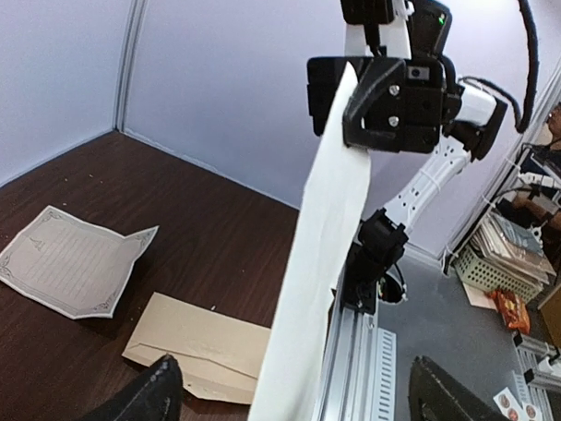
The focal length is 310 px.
If I'm looking through this camera, how far away is the point at (37, 112)? In inches, please. Round it.
Its depth is about 21 in.
How much more distant than the point at (331, 18) is the point at (125, 154)? In inches, please. Round it.
I'd say 5 in.
Please determine how far apart the point at (331, 18) and the point at (37, 112) are. In inches, please. Round it.
About 27 in, straight-line.
How far off is the point at (230, 2) from the point at (185, 166)? In inches, please. Round it.
The distance is about 16 in.
Taking depth into account, what's the distance between the point at (488, 257) and the point at (450, 141)? In inches, please. Round it.
They're about 13 in apart.
Find the depth of the point at (450, 141). In inches, please. Round it.
Somewhere near 19 in.
Between the point at (230, 2) and the point at (185, 166), which is at greater depth?
The point at (185, 166), by depth.
Tell me the distance from the viewpoint to the point at (488, 257). In inches, please. Round it.
I'd estimate 24 in.
